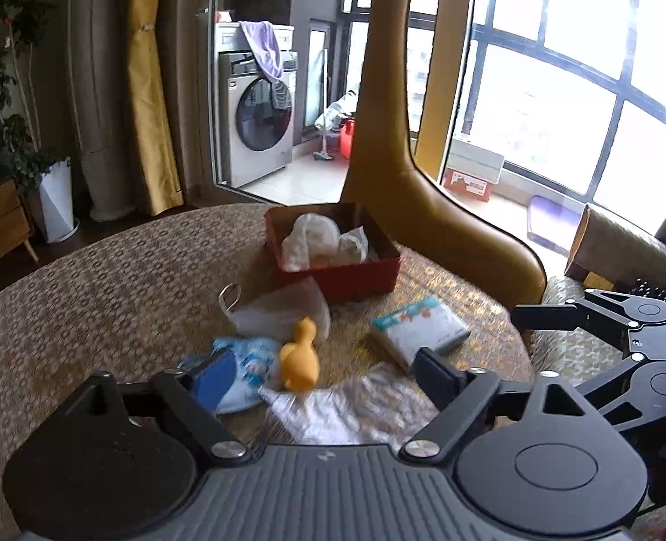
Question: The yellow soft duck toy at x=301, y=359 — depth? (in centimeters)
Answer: ~35.6 cm.

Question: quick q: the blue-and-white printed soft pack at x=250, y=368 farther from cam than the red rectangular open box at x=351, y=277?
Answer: No.

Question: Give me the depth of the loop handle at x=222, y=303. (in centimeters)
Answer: ~45.3 cm.

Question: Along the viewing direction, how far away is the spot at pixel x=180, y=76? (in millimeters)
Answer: ~1205 mm.

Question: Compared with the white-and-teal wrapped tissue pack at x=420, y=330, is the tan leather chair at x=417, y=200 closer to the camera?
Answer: No.

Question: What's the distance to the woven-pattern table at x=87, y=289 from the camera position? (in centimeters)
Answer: ~44.2 cm.

